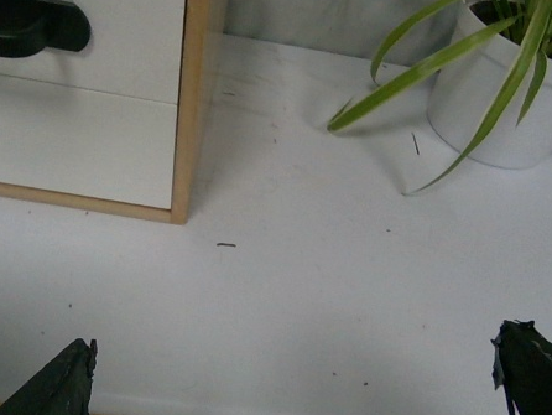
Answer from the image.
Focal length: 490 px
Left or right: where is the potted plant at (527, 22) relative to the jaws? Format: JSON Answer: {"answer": "right"}
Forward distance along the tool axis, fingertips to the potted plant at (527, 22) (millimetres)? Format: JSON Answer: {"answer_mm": 375}
